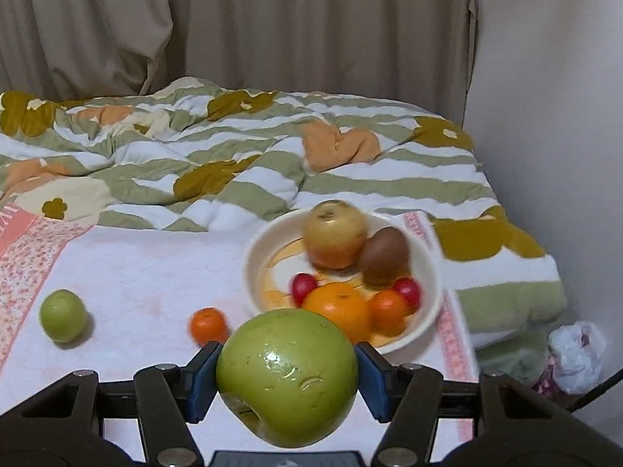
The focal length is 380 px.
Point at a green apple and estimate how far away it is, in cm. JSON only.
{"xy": [287, 371], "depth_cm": 11.0}
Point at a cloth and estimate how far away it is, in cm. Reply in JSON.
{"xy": [142, 292], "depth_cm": 38.8}
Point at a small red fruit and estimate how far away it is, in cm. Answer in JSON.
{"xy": [407, 287], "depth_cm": 35.0}
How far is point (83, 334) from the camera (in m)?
0.347
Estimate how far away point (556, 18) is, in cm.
60.2
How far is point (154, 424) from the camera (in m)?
0.069
